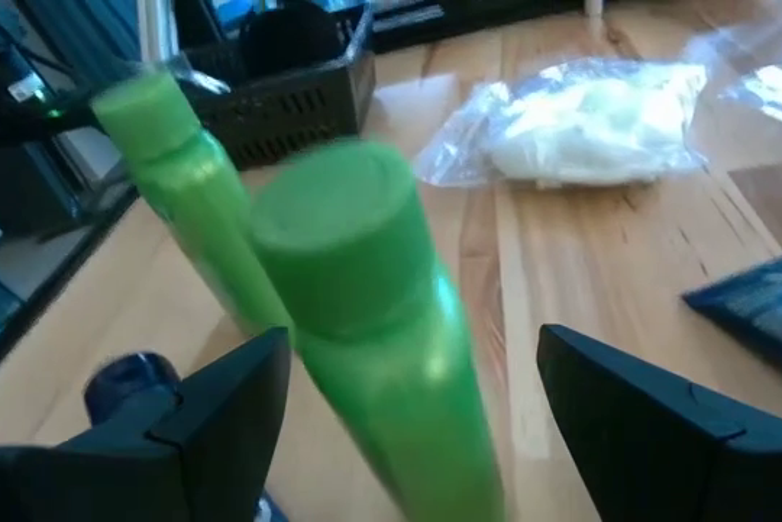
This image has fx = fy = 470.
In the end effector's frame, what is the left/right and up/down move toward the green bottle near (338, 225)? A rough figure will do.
left: 15 mm, then up: 41 mm

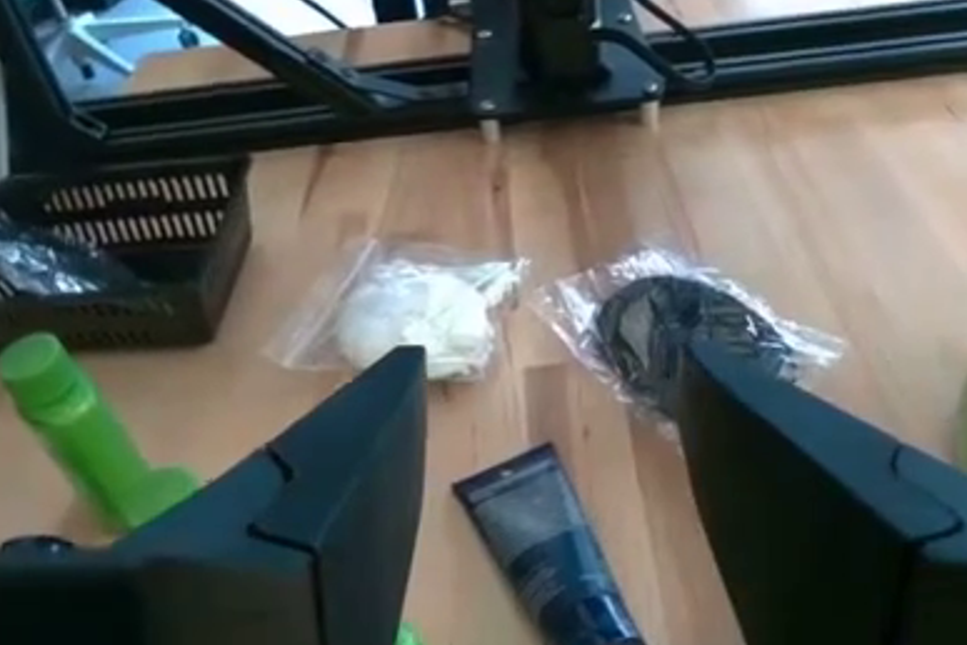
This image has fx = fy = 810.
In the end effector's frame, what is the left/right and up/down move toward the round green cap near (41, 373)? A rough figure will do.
left: 169 mm, then down: 91 mm

